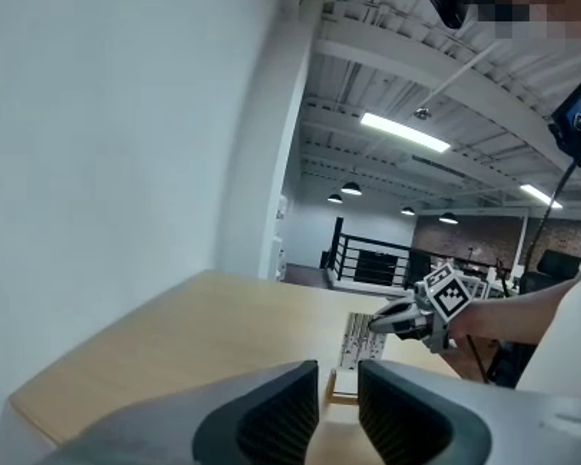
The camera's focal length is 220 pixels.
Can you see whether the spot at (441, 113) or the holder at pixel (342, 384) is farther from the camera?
the spot at (441, 113)
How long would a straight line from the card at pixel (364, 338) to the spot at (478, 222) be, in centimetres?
approximately 479.3 cm
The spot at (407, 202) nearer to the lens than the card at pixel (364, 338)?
no
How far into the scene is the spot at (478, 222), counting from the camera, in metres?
approximately 3.433 m
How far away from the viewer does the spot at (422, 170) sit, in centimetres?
approximately 371.0 cm
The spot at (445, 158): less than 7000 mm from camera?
yes
